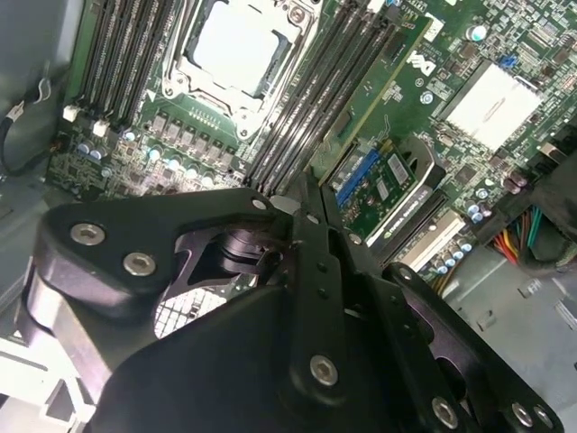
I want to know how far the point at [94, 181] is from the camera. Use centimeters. 27.8 cm
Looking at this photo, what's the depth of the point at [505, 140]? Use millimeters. 246 mm
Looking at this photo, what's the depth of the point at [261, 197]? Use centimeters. 12.4 cm
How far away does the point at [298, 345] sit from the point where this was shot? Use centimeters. 6.7 cm
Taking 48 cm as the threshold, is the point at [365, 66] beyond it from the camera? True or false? false
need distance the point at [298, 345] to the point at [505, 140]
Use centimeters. 24.5 cm
